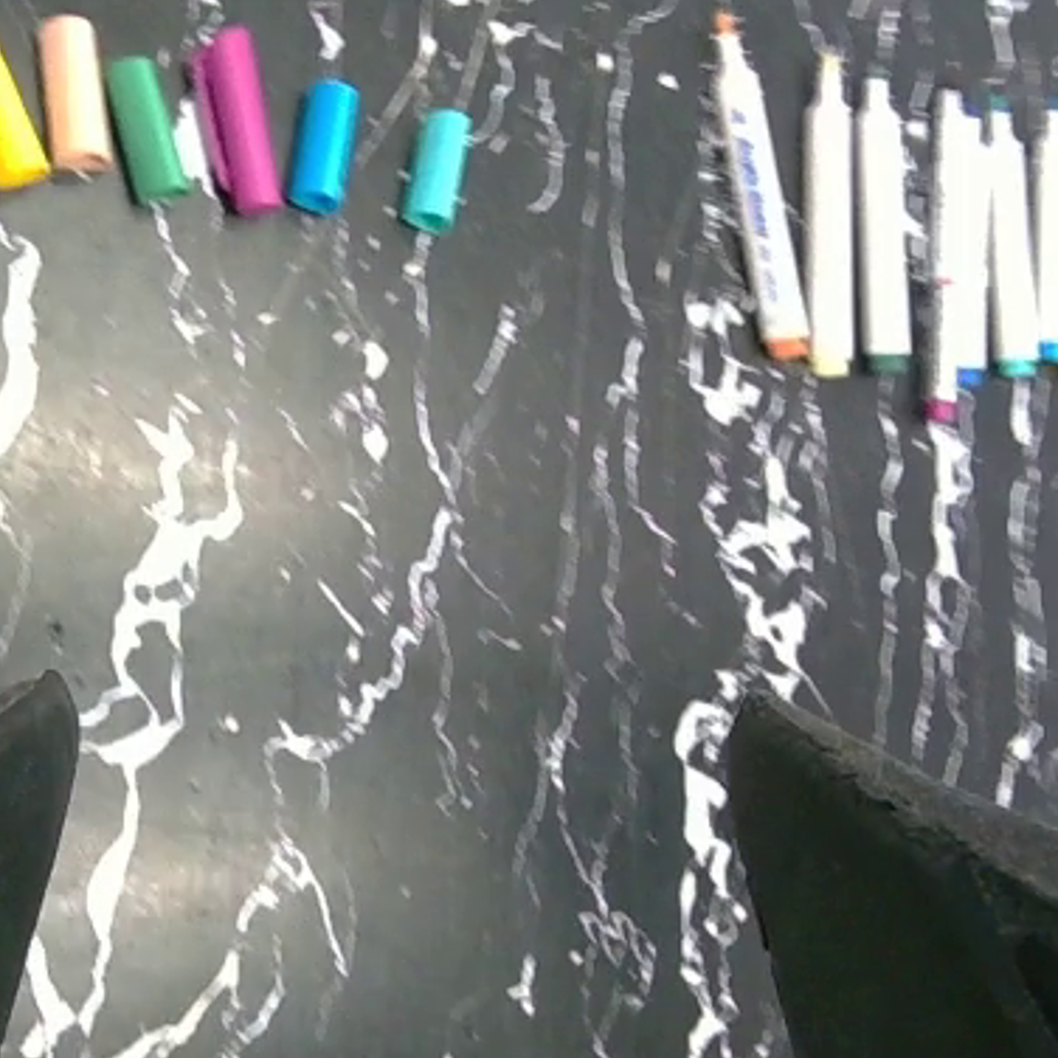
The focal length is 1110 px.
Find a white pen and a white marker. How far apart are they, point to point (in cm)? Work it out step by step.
White pen: at (882, 128), depth ≈ 39.6 cm
White marker: at (738, 85), depth ≈ 36.2 cm
Offset in the image plane ≈ 6.2 cm
Depth offset = 39.6 - 36.2 = 3.4 cm
Straight-line distance = √(offset in the image plane² + depth offset²) = √(6.2² + 3.4²) = 7.1 cm
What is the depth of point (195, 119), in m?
0.264
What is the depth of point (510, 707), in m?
0.316
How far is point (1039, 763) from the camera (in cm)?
47.0
